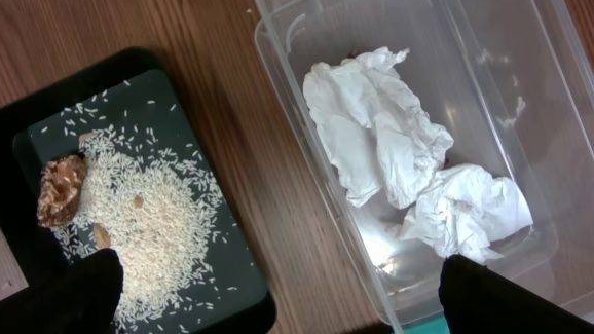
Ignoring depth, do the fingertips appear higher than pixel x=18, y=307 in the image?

yes

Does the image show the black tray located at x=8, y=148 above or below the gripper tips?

above

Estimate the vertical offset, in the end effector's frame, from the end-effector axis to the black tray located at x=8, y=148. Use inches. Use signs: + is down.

2.5

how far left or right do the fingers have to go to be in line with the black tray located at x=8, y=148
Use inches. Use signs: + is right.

-10.2

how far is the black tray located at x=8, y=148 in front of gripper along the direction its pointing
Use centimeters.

20.9

